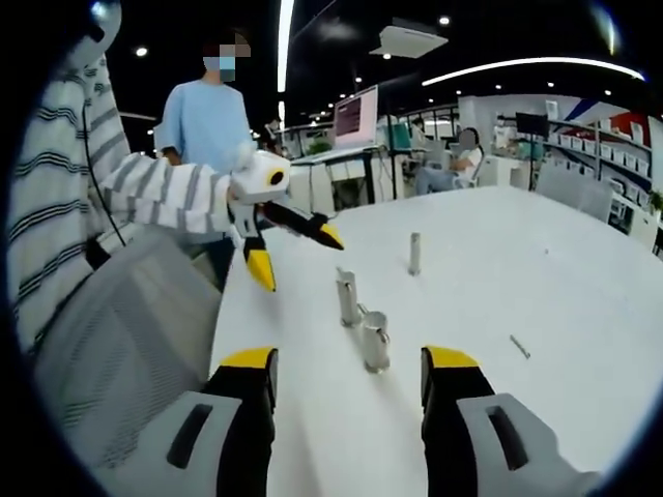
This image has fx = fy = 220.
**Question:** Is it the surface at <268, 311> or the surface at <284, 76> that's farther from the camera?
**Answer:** surface at <284, 76>

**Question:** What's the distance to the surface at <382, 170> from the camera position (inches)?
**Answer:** 81.3

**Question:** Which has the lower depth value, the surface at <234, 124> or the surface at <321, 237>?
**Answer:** surface at <321, 237>

